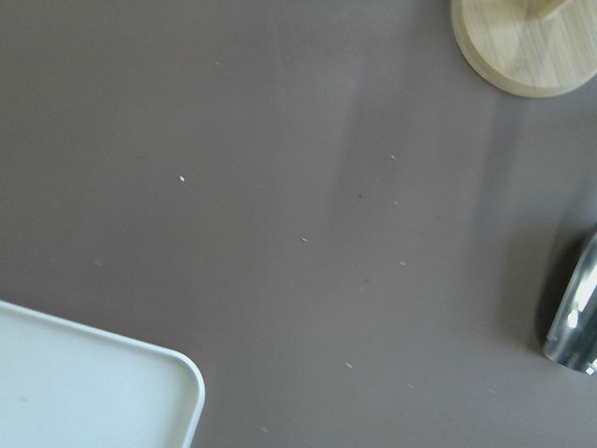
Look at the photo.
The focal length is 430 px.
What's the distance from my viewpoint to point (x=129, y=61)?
Close to 0.36 meters.
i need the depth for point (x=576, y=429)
0.37 meters from the camera.
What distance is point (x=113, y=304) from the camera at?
0.35 meters from the camera.
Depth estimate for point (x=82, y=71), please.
Roughly 0.36 meters from the viewpoint.
